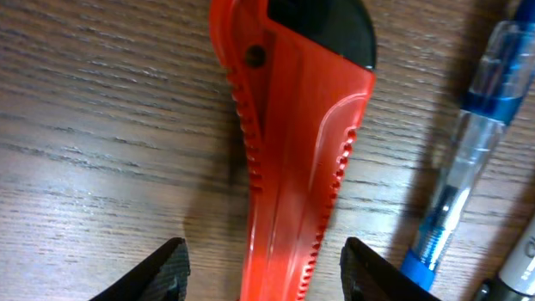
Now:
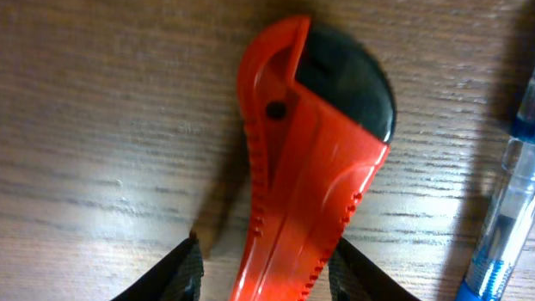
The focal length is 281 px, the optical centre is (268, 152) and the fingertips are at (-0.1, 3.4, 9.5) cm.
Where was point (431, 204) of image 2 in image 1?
[388, 172]
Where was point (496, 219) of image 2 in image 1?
[444, 189]
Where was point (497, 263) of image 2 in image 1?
[440, 230]
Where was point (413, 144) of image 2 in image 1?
[377, 111]
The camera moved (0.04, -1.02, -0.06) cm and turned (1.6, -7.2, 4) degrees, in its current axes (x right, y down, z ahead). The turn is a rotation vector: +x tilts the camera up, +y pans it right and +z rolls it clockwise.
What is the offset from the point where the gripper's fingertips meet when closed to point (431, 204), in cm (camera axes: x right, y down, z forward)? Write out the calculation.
Match in image 1: (388, 172)
Lens distortion: small
Without the rotation = (388, 172) rotated by (-1.6, 7.2, -4) degrees = (434, 171)
Disparity in y = 171 - 204 = -33 px
Pixels from centre = 171 - 152 = 19 px
Depth = (focal length * move down - pixels from centre * move ahead) / disparity = (281 * (-1.02) - 19 * (-0.06)) / (-33) = (-286.62 - (-1.14)) / (-33) = -285.48 / (-33) = 8.7 cm
Right of the camera = (x - centre x) * depth / focal length = (431 - 268) * 8.7 / 281 = 5.0 cm
Down from the camera = (y - centre y) * depth / focal length = (204 - 152) * 8.7 / 281 = 1.6 cm
Offset = (right, down, depth) - fingertips = (5.0, 1.6, 8.7) - (-0.1, 3.4, 9.5) = (5.1, -1.8, -0.8) cm
Between the fingers? no
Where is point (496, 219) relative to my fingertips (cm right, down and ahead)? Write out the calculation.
Match in image 1: (444, 189)
Lens distortion: small
Without the rotation = (444, 189) rotated by (-1.6, 7.2, -4) degrees = (501, 186)
Disparity in y = 186 - 219 = -33 px
Pixels from centre = 186 - 152 = 34 px
Depth = (focal length * move down - pixels from centre * move ahead) / disparity = (281 * (-1.02) - 34 * (-0.06)) / (-33) = (-286.62 - (-2.04)) / (-33) = -284.58 / (-33) = 8.6 cm
Right of the camera ≈ 7.2 cm
Down from the camera ≈ 2.1 cm
Offset = (right, down, depth) - fingertips = (7.2, 2.1, 8.6) - (-0.1, 3.4, 9.5) = (7.3, -1.3, -0.9) cm
Between the fingers? no
